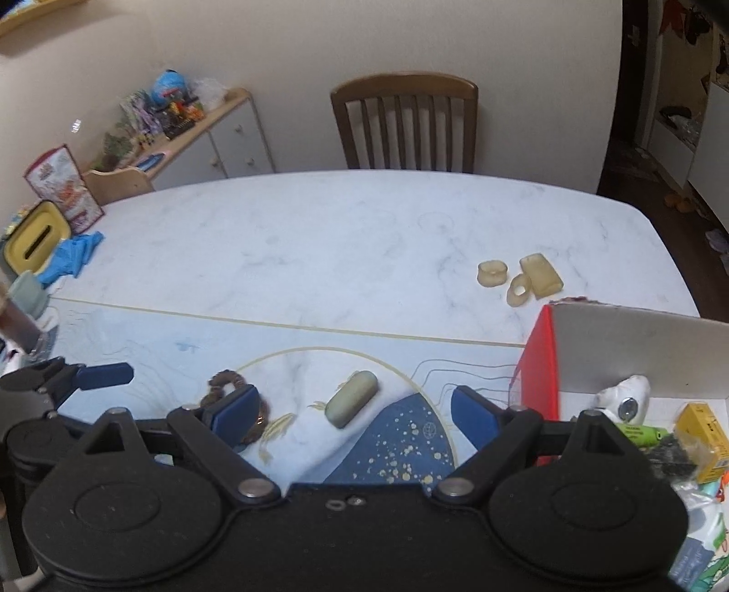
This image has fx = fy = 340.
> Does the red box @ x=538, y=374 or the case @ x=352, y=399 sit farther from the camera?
The case.
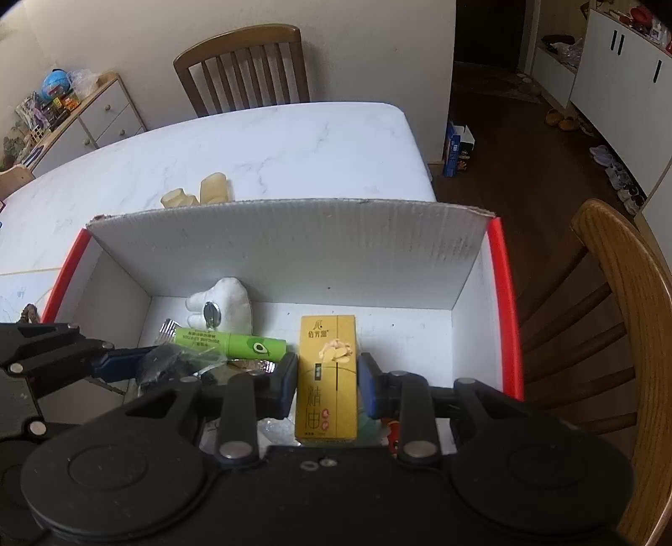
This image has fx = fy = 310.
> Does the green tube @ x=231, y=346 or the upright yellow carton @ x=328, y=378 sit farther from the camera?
The green tube.
